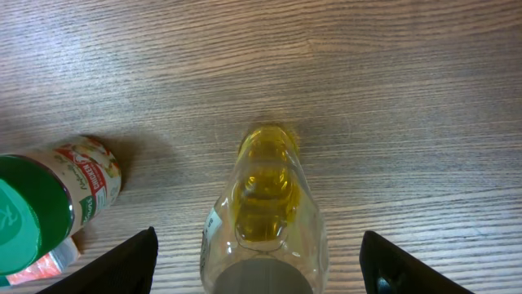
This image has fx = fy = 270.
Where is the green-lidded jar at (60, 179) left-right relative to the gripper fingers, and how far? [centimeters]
12.2 centimeters left
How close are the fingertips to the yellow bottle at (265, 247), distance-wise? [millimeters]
Roughly 21 millimeters
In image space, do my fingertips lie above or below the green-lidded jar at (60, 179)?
Below
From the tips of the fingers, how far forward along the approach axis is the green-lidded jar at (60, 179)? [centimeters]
Roughly 6.6 centimeters
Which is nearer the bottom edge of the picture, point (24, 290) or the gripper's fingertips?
Point (24, 290)
